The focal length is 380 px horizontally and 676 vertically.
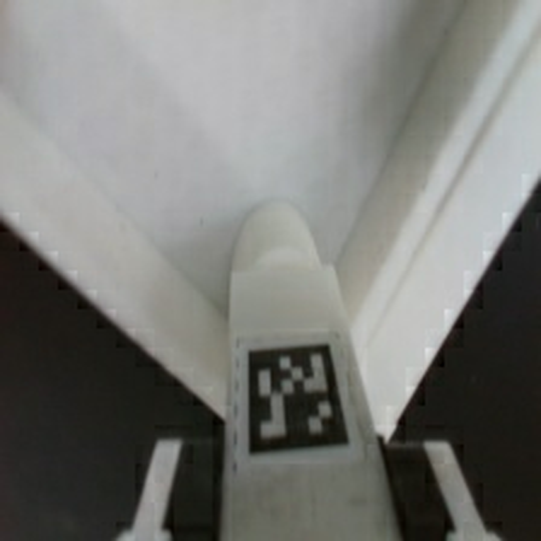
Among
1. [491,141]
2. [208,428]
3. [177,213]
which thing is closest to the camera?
[491,141]

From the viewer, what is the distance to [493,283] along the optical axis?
6.31 inches

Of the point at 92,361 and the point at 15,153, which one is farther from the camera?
the point at 92,361

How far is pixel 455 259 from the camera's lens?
0.392ft

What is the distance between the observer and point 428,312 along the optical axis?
12.3cm

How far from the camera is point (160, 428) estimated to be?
6.25 inches

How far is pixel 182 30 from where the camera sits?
0.122 metres

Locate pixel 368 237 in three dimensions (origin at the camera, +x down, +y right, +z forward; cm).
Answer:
(-0.6, 3.2, 13.1)

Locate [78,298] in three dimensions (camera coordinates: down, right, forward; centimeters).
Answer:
(0.7, -7.3, 14.2)

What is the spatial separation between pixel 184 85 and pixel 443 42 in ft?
0.289

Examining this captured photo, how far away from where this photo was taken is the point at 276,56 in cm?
12.6

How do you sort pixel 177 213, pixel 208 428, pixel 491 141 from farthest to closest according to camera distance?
1. pixel 208 428
2. pixel 177 213
3. pixel 491 141

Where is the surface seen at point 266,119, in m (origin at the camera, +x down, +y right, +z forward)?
(-0.028, -0.003, 0.130)

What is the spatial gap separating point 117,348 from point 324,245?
0.273 ft

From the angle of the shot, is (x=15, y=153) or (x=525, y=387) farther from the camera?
(x=525, y=387)

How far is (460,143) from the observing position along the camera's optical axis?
0.371 ft

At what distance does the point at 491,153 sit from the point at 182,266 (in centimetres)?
10.3

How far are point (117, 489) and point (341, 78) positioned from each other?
13.1 cm

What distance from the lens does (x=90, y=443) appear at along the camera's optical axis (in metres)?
0.157

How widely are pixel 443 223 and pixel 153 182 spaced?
9.4 centimetres

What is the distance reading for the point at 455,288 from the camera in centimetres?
12.2

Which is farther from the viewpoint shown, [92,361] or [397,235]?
[92,361]

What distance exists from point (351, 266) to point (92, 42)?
0.307ft
